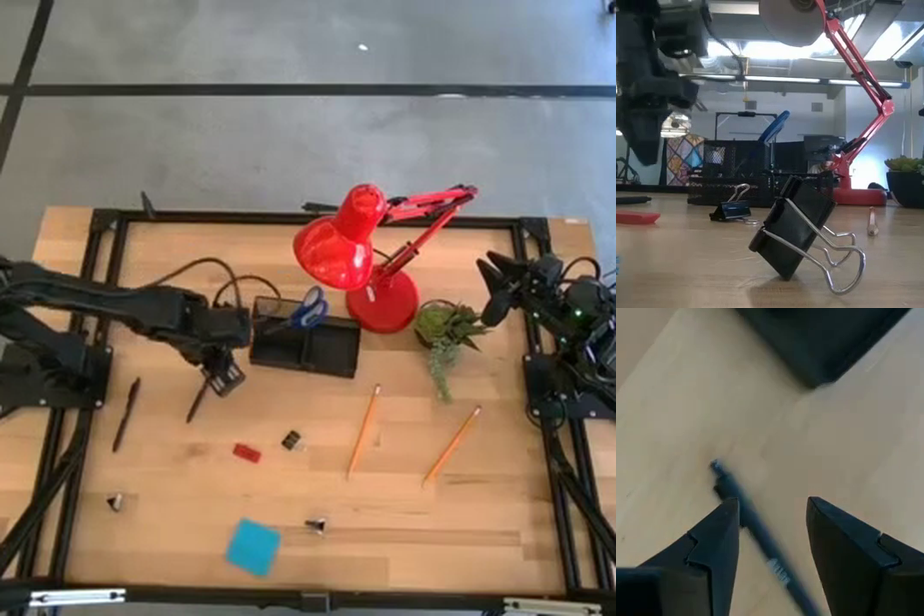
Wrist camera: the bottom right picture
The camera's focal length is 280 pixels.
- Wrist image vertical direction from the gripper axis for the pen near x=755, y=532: down
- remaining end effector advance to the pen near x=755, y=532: 2 in
